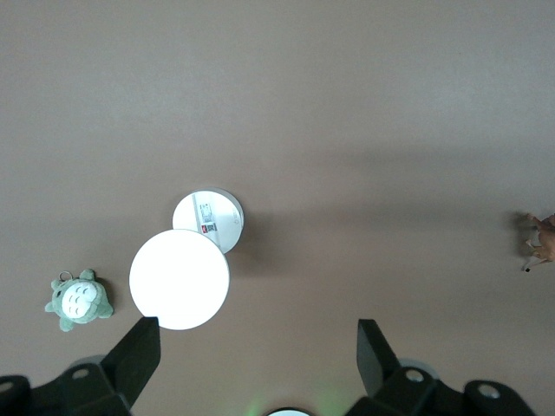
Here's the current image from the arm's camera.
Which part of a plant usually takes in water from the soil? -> The roots usually take in water from the soil.
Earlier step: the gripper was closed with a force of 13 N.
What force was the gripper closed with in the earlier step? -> The gripper was closed with a force of 13 N.
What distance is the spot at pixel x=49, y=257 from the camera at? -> 0.622 m.
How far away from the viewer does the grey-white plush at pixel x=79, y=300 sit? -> 0.582 m.
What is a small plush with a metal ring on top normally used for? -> Hanging on keys or a bag
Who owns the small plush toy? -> I can't tell who owns the plush toy from the photo.
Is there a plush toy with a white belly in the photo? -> Yes, there is a plush toy with a white belly on the left.
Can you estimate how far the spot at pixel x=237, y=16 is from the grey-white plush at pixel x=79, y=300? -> 0.542 m.
